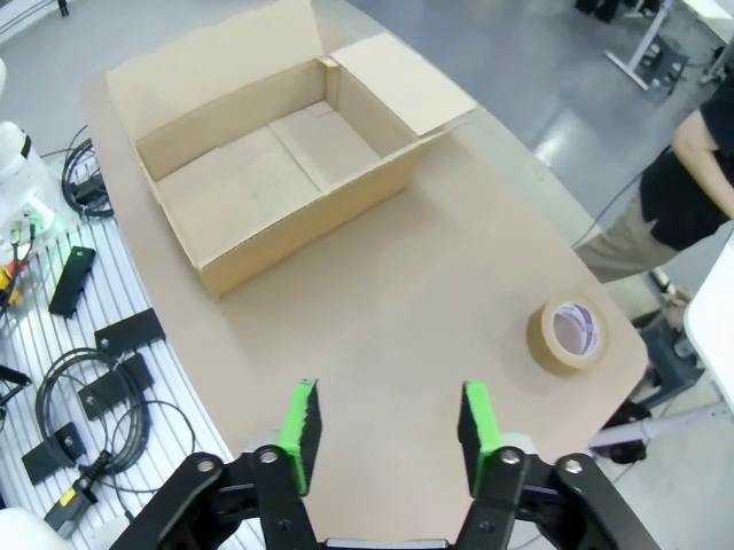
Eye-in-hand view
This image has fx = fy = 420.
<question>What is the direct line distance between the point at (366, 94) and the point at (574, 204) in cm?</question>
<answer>161.7</answer>
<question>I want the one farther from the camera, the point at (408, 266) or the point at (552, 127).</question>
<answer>point at (552, 127)</answer>
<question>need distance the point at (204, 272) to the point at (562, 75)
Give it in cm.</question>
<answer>278.0</answer>
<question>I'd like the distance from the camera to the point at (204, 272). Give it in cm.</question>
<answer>47.6</answer>
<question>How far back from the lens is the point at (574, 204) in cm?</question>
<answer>185.8</answer>
